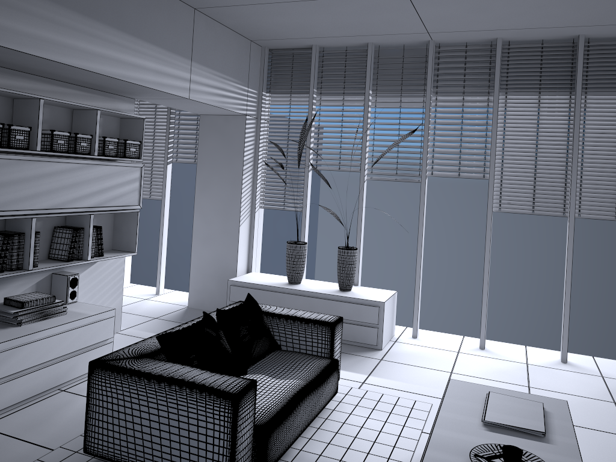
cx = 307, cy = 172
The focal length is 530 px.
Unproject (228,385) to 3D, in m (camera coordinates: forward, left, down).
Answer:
(2.54, 0.38, 1.02)

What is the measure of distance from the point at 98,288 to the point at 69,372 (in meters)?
1.11

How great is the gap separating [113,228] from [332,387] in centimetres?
252

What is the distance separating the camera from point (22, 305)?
360cm

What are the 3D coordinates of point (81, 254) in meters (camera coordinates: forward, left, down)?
(4.23, 1.81, 0.66)

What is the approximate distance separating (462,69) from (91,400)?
14.6 feet

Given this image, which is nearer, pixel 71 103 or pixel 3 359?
pixel 3 359

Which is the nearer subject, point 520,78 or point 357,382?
point 357,382

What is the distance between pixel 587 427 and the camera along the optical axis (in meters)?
3.57

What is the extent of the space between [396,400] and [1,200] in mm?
3038

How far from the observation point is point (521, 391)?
4148 mm

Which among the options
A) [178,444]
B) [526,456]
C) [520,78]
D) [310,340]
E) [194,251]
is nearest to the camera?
[526,456]

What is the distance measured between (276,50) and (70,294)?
3.47 metres

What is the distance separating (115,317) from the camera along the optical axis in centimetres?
498

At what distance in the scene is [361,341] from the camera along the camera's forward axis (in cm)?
500

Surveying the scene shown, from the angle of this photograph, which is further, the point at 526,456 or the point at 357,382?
the point at 357,382

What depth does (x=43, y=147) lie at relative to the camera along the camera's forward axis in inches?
152

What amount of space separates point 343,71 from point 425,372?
11.0 ft

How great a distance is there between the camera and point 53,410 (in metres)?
3.36

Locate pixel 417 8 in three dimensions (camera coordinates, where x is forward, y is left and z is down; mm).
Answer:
(4502, -927, -1387)

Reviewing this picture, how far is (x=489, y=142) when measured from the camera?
5330 mm

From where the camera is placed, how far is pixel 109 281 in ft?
16.0

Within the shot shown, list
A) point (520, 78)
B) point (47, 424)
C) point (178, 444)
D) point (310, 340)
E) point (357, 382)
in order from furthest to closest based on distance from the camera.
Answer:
point (520, 78) → point (357, 382) → point (310, 340) → point (47, 424) → point (178, 444)
